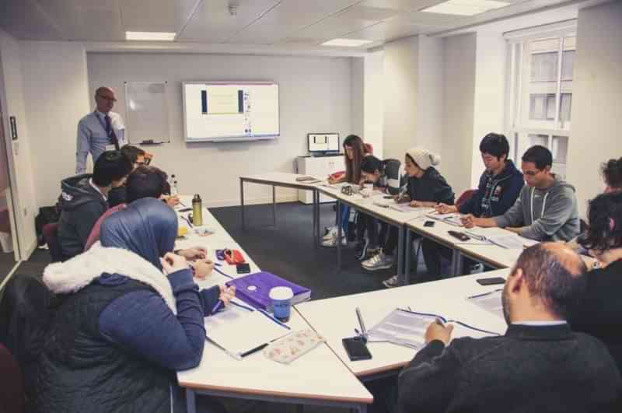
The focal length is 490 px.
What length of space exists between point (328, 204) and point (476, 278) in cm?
551

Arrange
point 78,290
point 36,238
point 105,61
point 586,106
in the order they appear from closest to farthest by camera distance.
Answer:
point 78,290 < point 586,106 < point 36,238 < point 105,61

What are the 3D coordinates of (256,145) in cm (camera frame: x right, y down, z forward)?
(-86, -98, 777)

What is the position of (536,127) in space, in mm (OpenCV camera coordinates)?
(2589, -900, 5605)

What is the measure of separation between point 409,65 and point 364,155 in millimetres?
1667

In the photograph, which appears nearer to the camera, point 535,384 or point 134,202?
point 535,384

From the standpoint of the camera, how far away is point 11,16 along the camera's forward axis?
439 centimetres

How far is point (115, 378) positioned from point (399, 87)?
565 cm

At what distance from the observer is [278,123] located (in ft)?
25.6

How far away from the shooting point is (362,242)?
5.29m

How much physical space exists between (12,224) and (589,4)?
19.1 feet

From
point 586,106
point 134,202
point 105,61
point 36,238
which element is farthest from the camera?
point 105,61

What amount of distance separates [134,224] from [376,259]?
3.39m

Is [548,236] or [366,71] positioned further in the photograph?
[366,71]

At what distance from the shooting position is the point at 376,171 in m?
5.08

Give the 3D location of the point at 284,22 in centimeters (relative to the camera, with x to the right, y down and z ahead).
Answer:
(-28, -188, 502)

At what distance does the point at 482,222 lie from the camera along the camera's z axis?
3480 millimetres

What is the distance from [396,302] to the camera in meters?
2.19

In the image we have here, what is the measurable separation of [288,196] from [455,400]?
7070 mm

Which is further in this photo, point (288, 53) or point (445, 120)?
point (288, 53)

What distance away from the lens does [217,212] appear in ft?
24.3

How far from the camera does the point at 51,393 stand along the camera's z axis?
1414 mm

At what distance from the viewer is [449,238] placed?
3.24 meters
